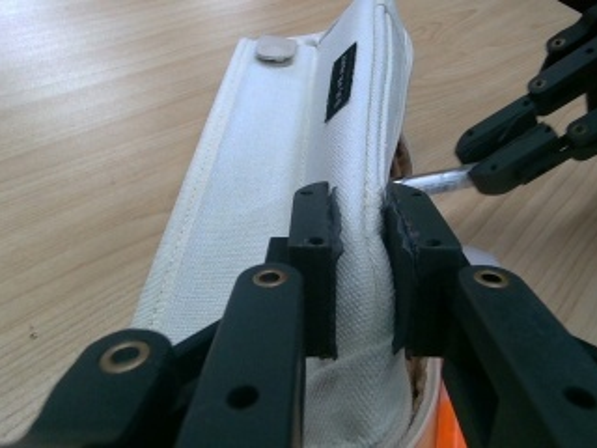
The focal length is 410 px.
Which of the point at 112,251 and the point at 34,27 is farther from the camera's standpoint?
the point at 34,27

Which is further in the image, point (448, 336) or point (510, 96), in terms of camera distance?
point (510, 96)

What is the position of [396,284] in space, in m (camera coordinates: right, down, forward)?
(0.023, 0.014, 0.094)

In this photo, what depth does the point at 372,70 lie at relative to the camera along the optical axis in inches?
6.46

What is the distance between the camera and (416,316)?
8.4cm

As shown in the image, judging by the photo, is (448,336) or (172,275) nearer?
(448,336)

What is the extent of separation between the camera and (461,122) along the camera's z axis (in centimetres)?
28.7

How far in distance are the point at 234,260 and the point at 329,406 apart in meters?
0.098

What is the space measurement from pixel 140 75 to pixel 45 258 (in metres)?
0.135

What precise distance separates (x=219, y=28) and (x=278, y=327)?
29.8 cm

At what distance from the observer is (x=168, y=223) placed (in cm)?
19.7

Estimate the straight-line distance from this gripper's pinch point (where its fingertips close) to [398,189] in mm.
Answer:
15

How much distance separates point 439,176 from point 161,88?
0.177 m

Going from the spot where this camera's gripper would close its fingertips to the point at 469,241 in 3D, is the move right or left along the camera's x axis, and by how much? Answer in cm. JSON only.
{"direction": "right", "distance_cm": 7.6}

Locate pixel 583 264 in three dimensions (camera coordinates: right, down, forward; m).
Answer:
(0.166, 0.023, 0.221)

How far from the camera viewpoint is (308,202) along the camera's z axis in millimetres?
104

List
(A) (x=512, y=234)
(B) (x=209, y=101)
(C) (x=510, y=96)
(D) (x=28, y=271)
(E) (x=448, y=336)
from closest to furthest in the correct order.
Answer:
(E) (x=448, y=336) → (D) (x=28, y=271) → (A) (x=512, y=234) → (B) (x=209, y=101) → (C) (x=510, y=96)

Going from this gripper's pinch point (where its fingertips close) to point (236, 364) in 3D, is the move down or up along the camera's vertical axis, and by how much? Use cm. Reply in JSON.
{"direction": "down", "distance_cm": 1.8}

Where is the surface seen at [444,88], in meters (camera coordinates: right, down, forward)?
(0.116, -0.107, 0.310)

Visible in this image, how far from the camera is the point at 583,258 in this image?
0.735 feet

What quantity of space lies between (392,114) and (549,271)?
139 millimetres

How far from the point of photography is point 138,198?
0.674ft

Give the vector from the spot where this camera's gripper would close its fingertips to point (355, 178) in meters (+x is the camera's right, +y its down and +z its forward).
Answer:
(-0.002, -0.016, 0.013)

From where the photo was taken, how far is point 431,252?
8.1cm

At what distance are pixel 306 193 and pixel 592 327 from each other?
183 millimetres

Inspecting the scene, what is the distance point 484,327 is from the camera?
2.40 inches

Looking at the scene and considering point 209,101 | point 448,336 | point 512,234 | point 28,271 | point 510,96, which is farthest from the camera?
point 510,96
